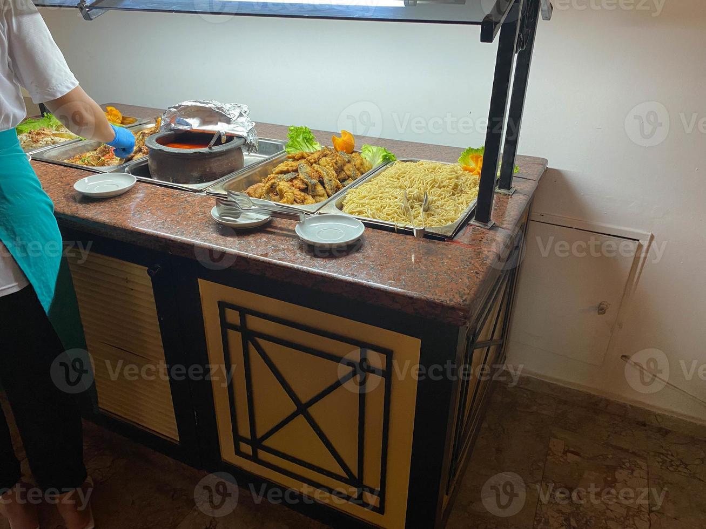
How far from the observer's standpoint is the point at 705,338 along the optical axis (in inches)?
74.7

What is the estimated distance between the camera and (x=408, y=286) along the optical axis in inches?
44.3

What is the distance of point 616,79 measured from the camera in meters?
1.71

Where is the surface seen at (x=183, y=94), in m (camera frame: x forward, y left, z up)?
(2.53, 0.85, 0.85)

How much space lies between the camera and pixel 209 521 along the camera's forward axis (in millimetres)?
1664

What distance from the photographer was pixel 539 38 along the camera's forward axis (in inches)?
69.7

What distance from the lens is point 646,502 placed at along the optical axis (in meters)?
1.75

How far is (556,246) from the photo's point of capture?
202 centimetres

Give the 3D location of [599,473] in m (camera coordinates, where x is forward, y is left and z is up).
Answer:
(1.86, -0.91, -0.77)

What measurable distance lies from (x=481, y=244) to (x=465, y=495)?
977mm

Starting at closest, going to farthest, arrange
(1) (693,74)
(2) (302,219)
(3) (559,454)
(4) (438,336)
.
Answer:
1. (4) (438,336)
2. (2) (302,219)
3. (1) (693,74)
4. (3) (559,454)

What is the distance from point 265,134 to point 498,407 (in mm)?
1545

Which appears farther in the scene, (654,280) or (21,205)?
(654,280)

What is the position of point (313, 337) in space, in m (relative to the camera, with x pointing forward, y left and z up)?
(1.31, 0.10, -0.19)

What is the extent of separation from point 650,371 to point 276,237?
164 cm

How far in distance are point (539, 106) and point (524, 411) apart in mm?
1239

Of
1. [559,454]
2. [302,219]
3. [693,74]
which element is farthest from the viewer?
[559,454]

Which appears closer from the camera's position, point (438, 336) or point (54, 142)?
point (438, 336)

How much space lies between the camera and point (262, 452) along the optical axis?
5.24ft

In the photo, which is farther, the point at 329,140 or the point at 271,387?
the point at 329,140

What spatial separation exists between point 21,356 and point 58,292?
13.0 inches

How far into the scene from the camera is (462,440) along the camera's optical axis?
1601 millimetres

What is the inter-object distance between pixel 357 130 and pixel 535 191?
82 centimetres
